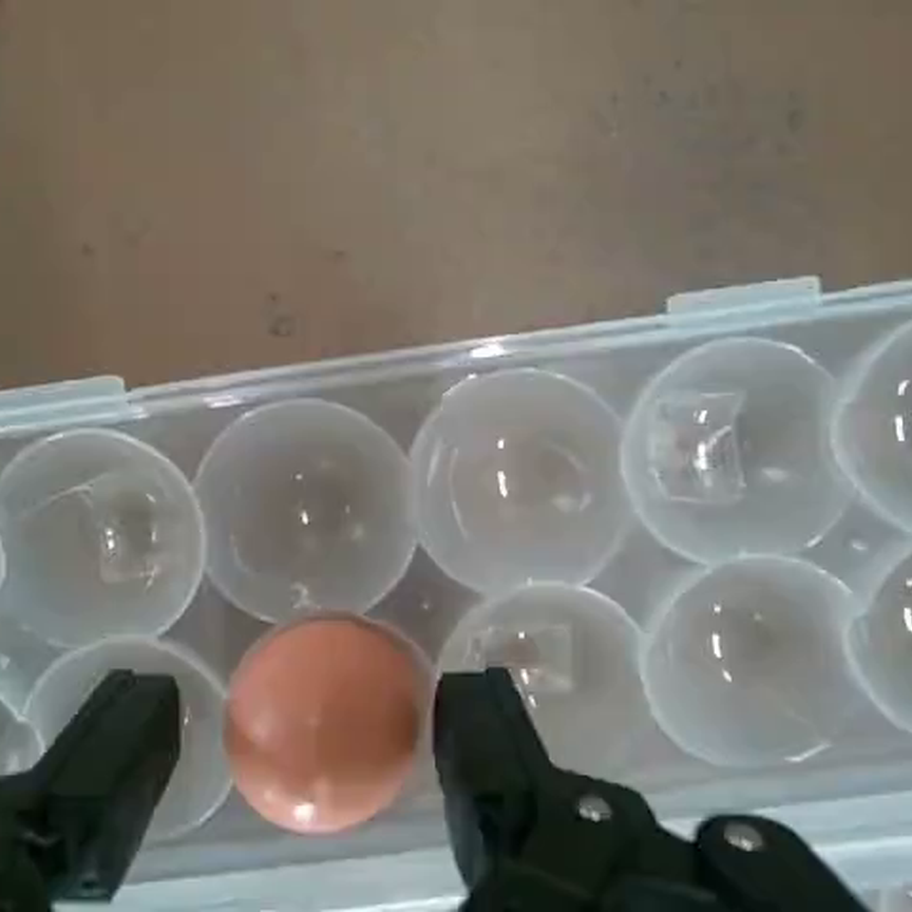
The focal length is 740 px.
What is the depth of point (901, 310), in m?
0.151
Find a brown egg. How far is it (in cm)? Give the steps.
Pixel: (327, 698)
Opposite edges: (297, 831), (346, 618)
Apparent size = √((346 - 297)² + (831 - 618)²) = 219 px
Physical size ≈ 4.3 cm
Distance = focal length · physical size / apparent size = 740 · 4.3 / 219 = 14.5 cm
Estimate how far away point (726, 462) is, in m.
0.170
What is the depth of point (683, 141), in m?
0.180
